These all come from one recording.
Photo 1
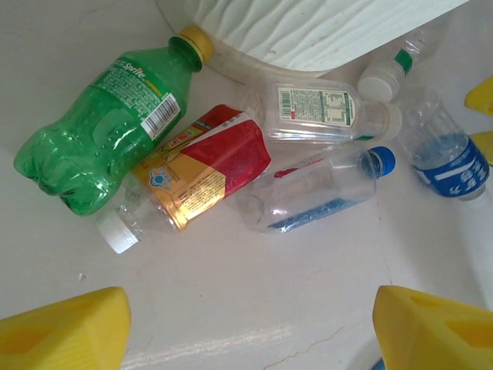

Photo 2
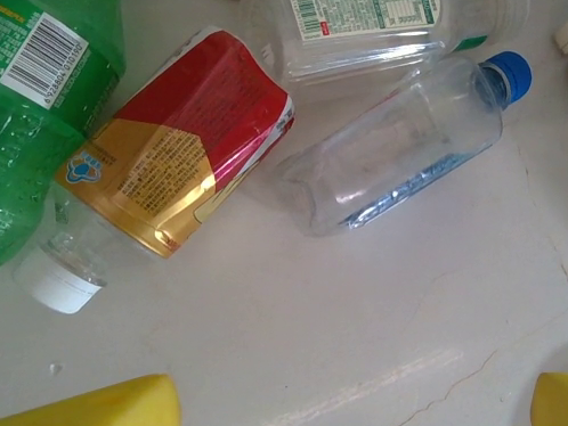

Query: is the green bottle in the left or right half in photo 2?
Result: left
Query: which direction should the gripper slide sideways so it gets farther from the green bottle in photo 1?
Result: right
